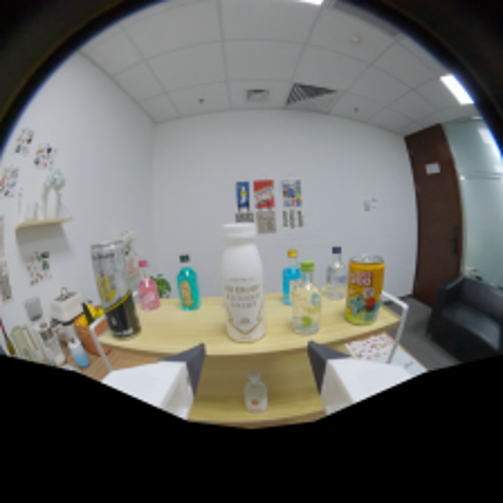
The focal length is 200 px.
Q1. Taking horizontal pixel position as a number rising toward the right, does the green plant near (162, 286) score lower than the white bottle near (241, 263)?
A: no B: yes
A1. B: yes

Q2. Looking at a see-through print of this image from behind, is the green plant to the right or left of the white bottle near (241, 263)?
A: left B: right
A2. B: right

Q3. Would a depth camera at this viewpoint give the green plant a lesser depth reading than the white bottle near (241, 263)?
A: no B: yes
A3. A: no

